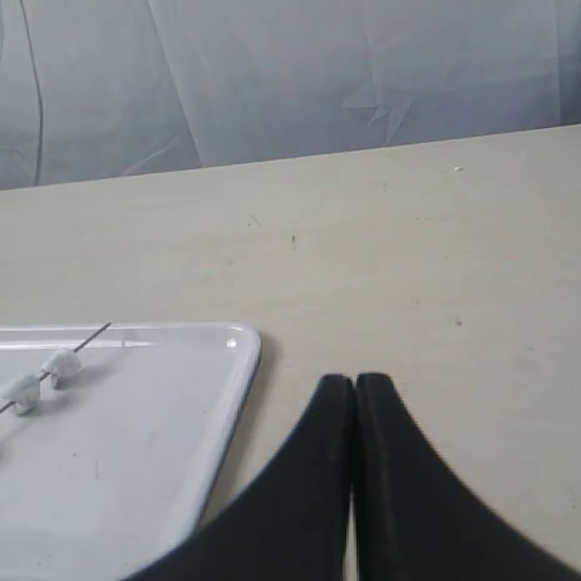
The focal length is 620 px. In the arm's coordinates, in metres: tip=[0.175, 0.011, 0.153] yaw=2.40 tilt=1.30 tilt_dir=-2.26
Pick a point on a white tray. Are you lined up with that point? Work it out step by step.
White tray: pixel (88, 486)
Spot straight below the gripper: below the picture
Gap right in the picture ≈ -0.173 m
Gap up in the picture ≈ 0.121 m
Picture right, in the arm's axes = (cos(yaw), sin(yaw)) = (cos(2.40), sin(2.40)) = (-0.737, 0.675)
Picture up, in the arm's axes = (-sin(yaw), cos(yaw)) = (-0.675, -0.737)
Move = gap right × picture right + gap up × picture up = -0.173 × (-0.737, 0.675) + 0.121 × (-0.675, -0.737) = (0.046, -0.206) m
Target = tip + move = (0.175, 0.011) + (0.046, -0.206) = (0.221, -0.195) m
Distance to move = √(0.046² + (-0.206)²) = 0.211 m
Lined up (within 0.02 m)? 0.211 ≥ 0.02, so no
